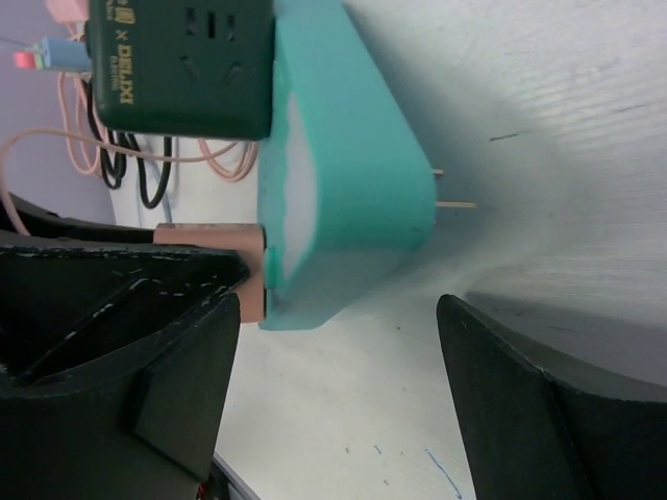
please estimate depth for the spot at column 40, row 145
In centimetres, please. 64.1
the spot at column 456, row 273 or the spot at column 169, row 432 nearer to camera spot at column 169, row 432
distance from camera to the spot at column 626, row 208 (centimetres)? 10.7
How far from the camera would you say the spot at column 534, row 34 is (centimetres)? 11.7
How far away from the viewer does the spot at column 532, row 147 sit (centimetres)? 12.4
